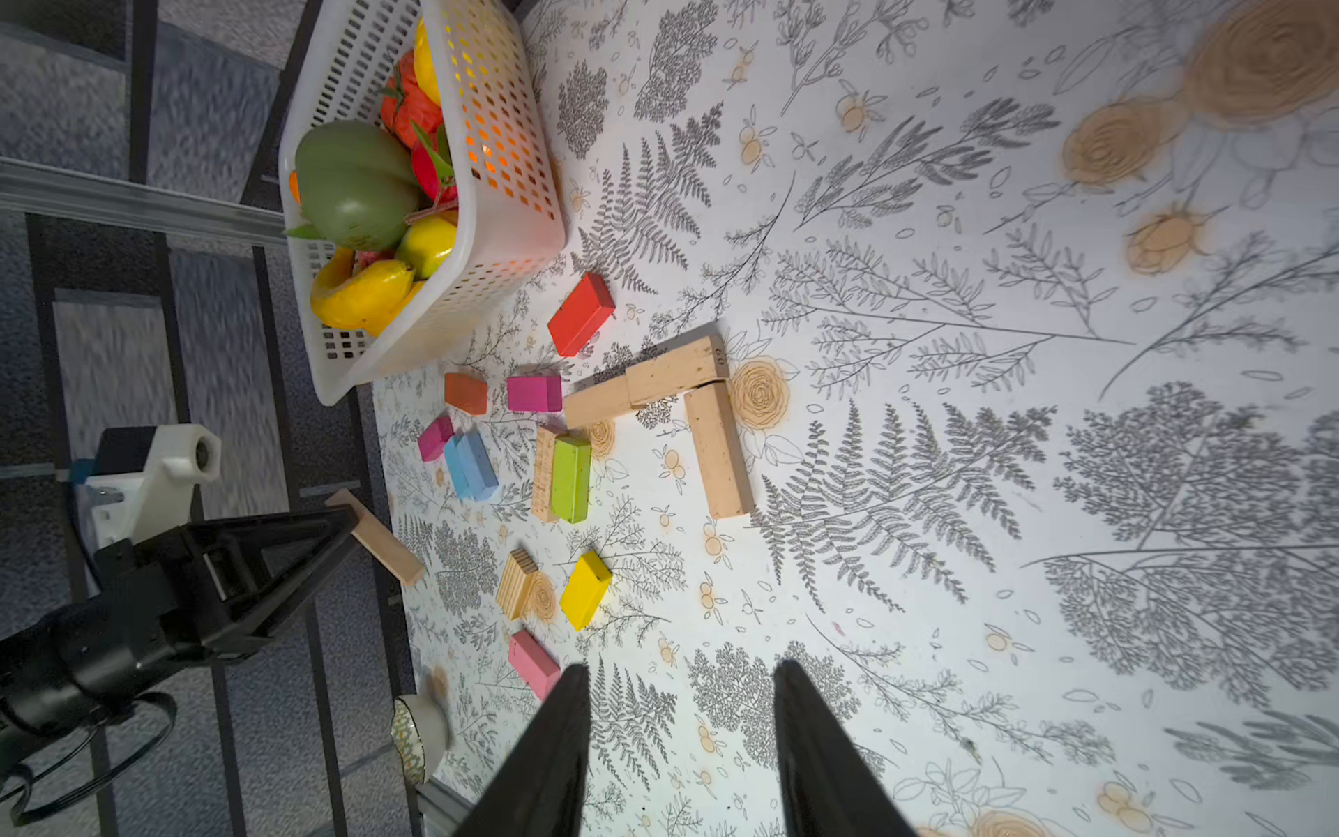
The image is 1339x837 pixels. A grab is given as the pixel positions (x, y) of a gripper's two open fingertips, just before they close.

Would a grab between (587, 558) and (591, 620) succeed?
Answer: No

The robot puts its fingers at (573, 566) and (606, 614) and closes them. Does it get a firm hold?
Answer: Yes

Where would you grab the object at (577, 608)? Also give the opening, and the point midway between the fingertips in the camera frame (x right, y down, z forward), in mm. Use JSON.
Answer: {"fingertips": [[573, 556], [607, 622]], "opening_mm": 59, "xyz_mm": [-71, 129, 388]}

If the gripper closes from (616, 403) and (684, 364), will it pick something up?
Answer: No

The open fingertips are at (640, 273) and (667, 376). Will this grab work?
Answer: No

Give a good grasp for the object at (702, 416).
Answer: [[633, 353], [646, 425]]

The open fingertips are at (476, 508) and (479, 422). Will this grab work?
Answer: Yes

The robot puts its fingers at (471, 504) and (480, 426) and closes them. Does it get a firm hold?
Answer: Yes

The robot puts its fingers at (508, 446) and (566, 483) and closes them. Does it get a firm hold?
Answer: No

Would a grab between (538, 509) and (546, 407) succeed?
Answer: No

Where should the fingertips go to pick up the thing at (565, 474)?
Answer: [[556, 528], [566, 423]]

